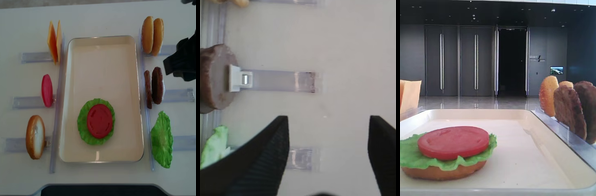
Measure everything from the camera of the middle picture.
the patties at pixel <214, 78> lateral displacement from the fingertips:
Left 0.14 meters.
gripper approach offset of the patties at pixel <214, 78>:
0.14 meters.
